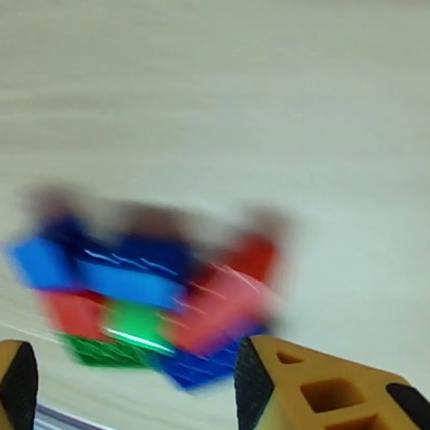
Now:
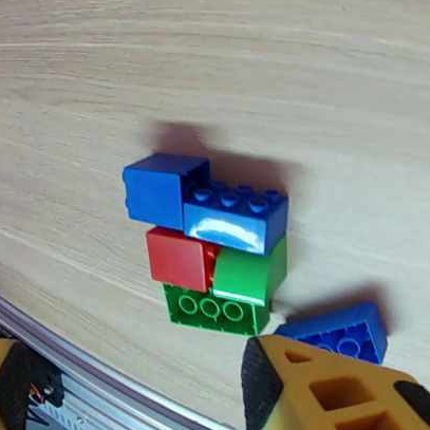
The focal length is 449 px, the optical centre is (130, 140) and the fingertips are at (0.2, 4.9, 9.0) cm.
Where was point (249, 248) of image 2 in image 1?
[128, 296]
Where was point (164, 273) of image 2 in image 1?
[59, 325]
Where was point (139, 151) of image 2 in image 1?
[21, 214]
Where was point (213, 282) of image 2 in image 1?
[103, 330]
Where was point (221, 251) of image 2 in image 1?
[106, 300]
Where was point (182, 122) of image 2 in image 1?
[52, 183]
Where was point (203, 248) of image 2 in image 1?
[86, 301]
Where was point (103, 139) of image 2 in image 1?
out of view
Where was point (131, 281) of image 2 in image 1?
[42, 329]
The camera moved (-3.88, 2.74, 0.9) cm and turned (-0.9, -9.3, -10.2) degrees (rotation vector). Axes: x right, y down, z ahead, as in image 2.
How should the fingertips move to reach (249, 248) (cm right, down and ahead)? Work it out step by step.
Match in image 1: (128, 296)
Lens distortion: too large to triangulate
Depth by eye ~ 20.9 cm
Right of the camera ~ 5.9 cm
Down from the camera ~ 5.3 cm
Offset = (right, down, depth) - fingertips = (5.9, 5.3, 20.9) - (0.2, 4.9, 9.0) = (5.7, 0.4, 11.9) cm
Is that point where the fingertips would close? no
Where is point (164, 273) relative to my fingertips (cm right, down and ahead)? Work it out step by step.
Match in image 1: (59, 325)
Lens distortion: too large to triangulate
Depth by eye ~ 25.0 cm
Right of the camera ~ 2.0 cm
Down from the camera ~ 7.7 cm
Offset = (right, down, depth) - fingertips = (2.0, 7.7, 25.0) - (0.2, 4.9, 9.0) = (1.8, 2.8, 16.0) cm
Is that point where the fingertips would close? no
